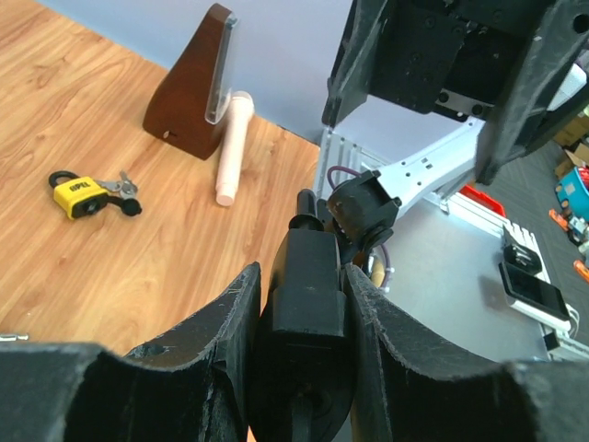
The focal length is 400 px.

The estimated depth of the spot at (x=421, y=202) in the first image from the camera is 81 centimeters.
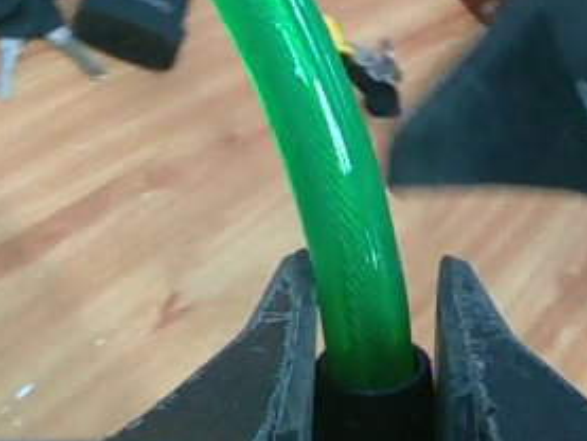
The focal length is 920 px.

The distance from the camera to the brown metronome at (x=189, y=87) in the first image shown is 54 centimeters.
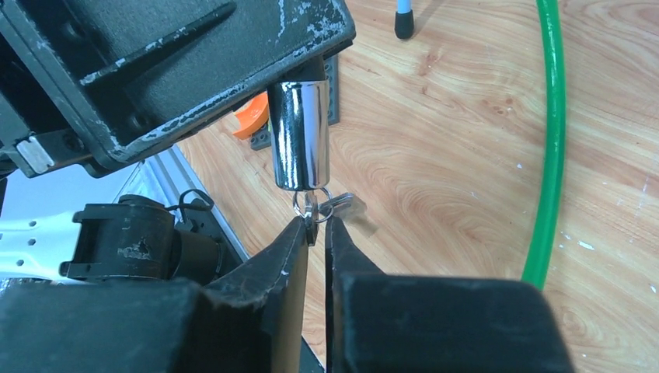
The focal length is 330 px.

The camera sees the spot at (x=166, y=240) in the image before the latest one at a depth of 46 centimeters.
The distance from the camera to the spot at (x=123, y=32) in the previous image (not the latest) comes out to 49 centimeters.
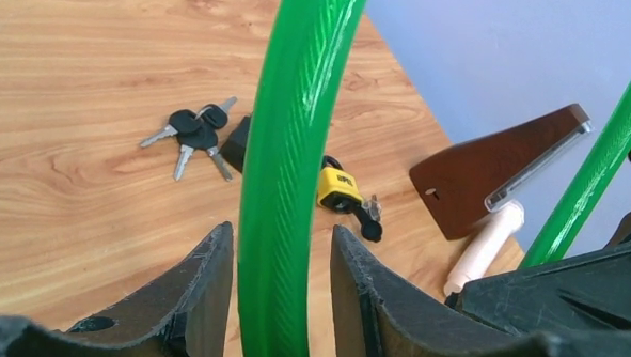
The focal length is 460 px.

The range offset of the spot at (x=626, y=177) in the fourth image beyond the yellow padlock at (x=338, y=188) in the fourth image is 20 centimeters.
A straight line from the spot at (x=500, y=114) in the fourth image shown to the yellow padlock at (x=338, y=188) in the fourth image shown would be 42 centimeters long.
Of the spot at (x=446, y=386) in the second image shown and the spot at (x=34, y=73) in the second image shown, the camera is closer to the spot at (x=446, y=386) in the second image shown.
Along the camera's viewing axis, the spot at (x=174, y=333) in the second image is 43 centimeters out.
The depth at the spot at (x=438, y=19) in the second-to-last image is 34 centimeters.
